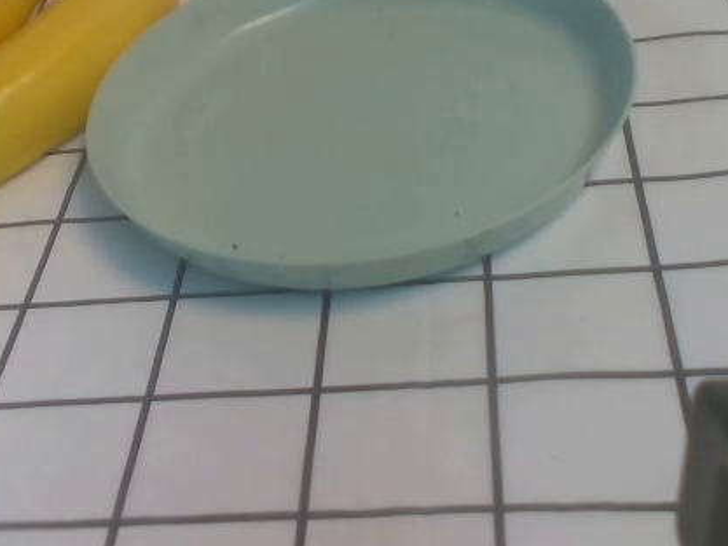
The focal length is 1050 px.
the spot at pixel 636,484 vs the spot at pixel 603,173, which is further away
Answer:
the spot at pixel 603,173
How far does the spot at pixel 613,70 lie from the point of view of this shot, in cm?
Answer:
35.8 cm
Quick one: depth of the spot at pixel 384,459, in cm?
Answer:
27.1 cm
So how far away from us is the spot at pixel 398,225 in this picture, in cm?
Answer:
33.0 cm
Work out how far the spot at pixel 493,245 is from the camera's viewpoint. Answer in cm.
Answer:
31.2 cm
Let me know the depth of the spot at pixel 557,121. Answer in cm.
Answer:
35.6 cm
